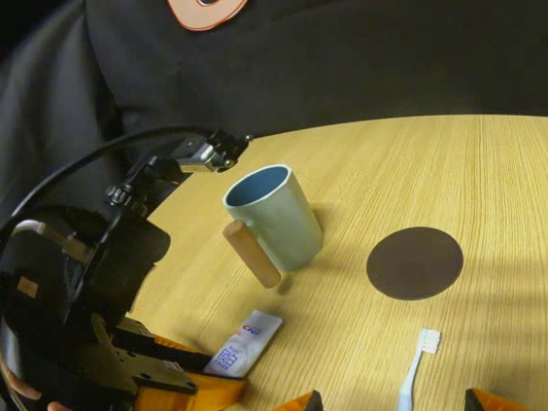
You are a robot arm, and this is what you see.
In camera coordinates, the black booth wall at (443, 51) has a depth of 390 millimeters.
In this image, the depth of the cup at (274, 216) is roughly 274 millimeters.
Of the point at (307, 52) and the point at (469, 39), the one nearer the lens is the point at (469, 39).
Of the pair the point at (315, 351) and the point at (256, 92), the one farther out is the point at (256, 92).
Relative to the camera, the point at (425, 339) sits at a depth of 173 millimeters.
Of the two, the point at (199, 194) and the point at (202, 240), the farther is the point at (199, 194).
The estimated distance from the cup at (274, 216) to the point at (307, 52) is 423 millimeters.
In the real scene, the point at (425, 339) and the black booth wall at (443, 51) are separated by 473 millimeters, point to point.
